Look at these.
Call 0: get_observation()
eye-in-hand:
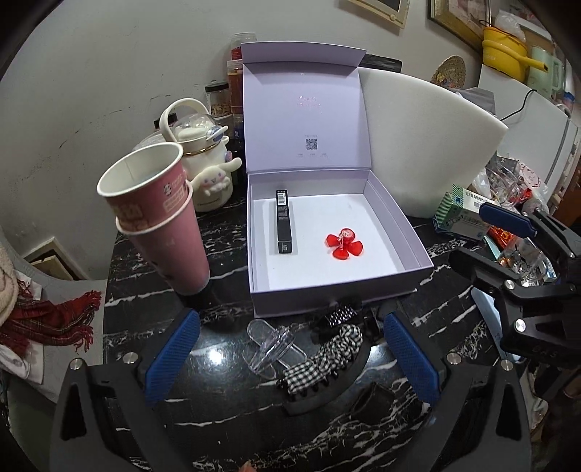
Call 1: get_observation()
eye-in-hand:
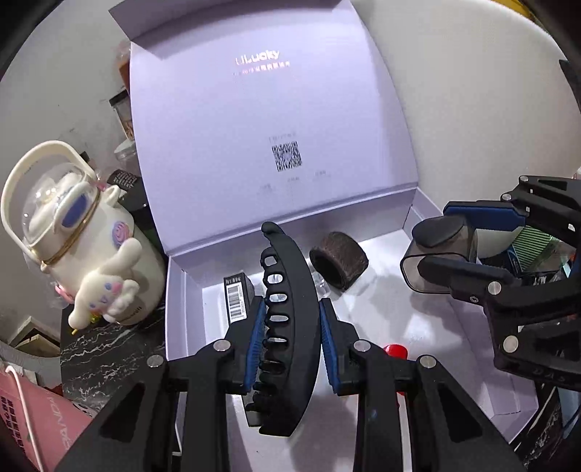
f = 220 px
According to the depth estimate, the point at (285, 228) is 17.0 cm from the camera.
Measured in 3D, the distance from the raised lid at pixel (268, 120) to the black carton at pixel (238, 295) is 13.2 cm.
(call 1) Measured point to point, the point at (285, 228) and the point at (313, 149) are 6.4 cm apart.
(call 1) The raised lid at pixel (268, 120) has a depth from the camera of 14.3 cm.
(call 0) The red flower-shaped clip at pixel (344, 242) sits 30.8 cm from the camera.
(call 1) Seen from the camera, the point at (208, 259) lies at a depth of 17.2 cm.
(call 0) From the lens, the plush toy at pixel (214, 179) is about 30.9 cm away.
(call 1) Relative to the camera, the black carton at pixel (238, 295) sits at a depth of 16.3 cm.
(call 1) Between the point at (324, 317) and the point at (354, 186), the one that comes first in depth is the point at (324, 317).
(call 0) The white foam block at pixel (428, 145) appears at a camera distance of 28.6 cm.
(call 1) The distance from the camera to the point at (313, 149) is 15.3 cm.
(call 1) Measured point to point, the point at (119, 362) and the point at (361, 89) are 34.7 cm apart.
